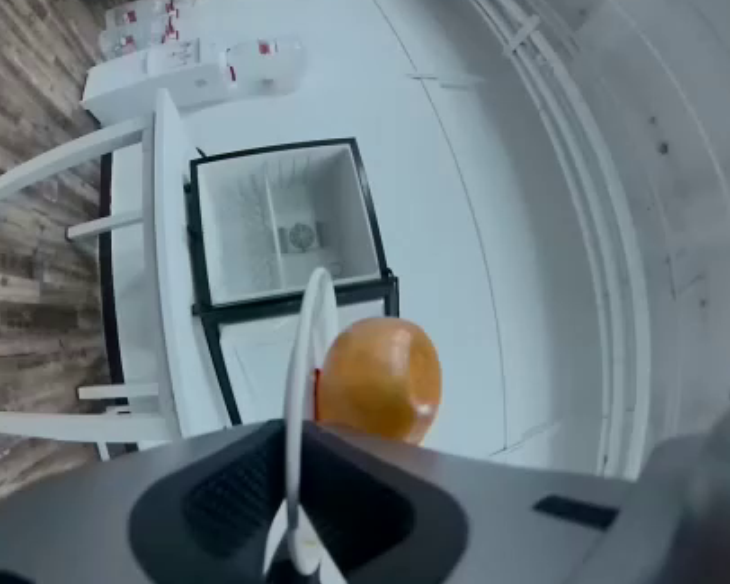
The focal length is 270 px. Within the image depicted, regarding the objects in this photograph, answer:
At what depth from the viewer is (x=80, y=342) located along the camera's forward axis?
77.2cm

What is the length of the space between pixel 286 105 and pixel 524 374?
7.038 ft

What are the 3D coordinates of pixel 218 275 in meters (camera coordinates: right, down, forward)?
(-0.371, -0.042, 0.623)

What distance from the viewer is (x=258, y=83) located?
1.274m

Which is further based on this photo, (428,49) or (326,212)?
(428,49)

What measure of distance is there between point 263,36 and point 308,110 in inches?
21.55

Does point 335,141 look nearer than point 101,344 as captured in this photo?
Yes

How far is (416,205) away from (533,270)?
87.7cm

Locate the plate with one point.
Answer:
(308, 367)

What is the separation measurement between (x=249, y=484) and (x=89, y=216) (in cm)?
164.2

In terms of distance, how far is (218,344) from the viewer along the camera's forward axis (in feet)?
1.747

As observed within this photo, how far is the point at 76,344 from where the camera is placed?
744 mm

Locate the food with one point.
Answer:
[376,380]

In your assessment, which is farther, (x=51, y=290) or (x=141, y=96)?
(x=141, y=96)

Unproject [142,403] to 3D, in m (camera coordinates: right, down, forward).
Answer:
(-0.991, 0.539, 0.926)

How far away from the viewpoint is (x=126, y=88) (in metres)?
0.849

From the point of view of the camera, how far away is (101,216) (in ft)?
3.266

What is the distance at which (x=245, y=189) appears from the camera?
75.5 cm

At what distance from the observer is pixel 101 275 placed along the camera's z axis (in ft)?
3.203
